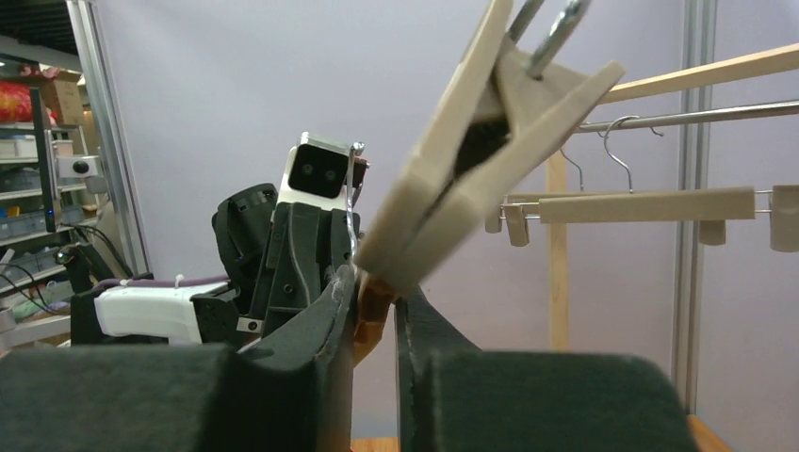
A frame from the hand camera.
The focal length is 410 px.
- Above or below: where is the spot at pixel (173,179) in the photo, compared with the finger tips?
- above
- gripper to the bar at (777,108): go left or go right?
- right
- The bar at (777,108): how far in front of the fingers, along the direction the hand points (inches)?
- 6.0 in
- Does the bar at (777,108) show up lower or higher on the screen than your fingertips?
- higher
